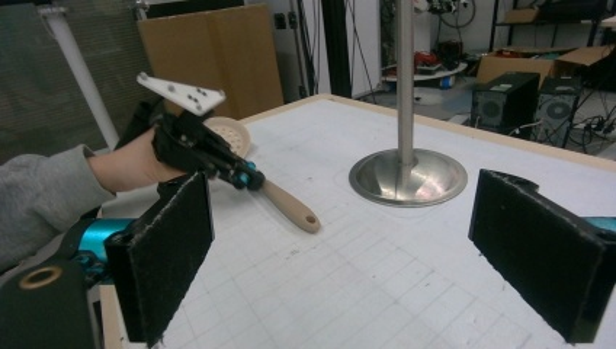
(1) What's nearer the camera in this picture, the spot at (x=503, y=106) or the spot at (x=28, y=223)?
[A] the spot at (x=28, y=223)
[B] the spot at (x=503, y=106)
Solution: [A] the spot at (x=28, y=223)
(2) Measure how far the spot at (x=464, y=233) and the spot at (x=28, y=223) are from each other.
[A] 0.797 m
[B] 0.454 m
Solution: [B] 0.454 m
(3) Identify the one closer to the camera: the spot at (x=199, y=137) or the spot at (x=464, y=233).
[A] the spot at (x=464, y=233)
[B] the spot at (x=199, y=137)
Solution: [A] the spot at (x=464, y=233)
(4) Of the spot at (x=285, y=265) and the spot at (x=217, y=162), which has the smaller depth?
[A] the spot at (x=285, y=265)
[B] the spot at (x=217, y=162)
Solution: [A] the spot at (x=285, y=265)
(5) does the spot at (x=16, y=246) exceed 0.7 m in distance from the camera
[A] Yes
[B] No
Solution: [B] No
